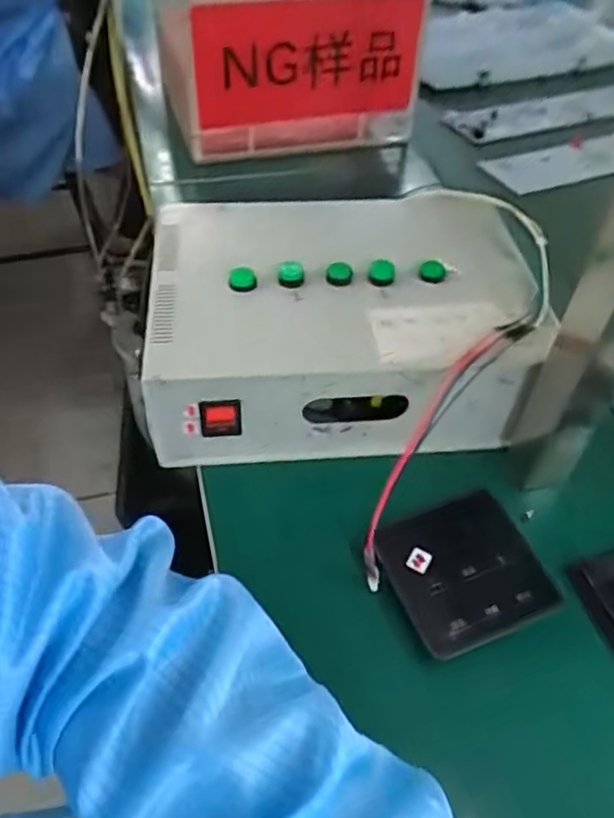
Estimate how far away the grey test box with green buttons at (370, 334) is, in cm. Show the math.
Opposite edges: (144, 342), (557, 321)
True size ≈ 28.4 cm
Size in the image = √((557 - 144)² + (342 - 321)²) = 414 px
Focal length ≈ 640 px
Distance = focal length · true size / size in the image = 640 · 28.4 / 414 = 43.9 cm
